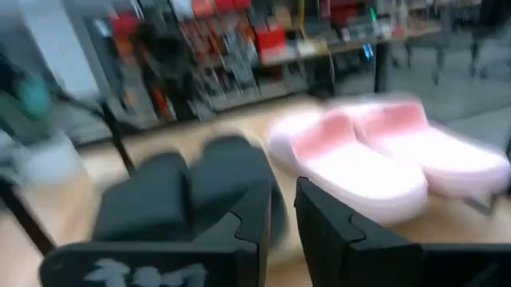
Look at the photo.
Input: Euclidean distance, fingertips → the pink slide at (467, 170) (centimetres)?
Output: 22.6
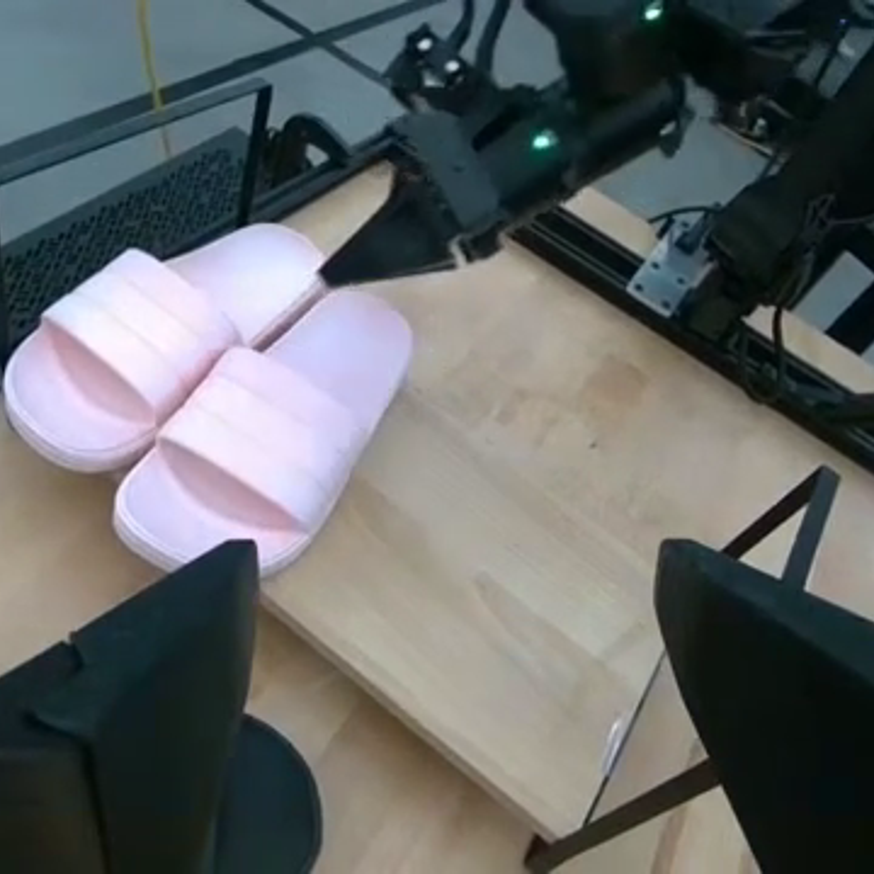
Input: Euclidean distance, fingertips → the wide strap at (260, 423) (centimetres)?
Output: 33.2
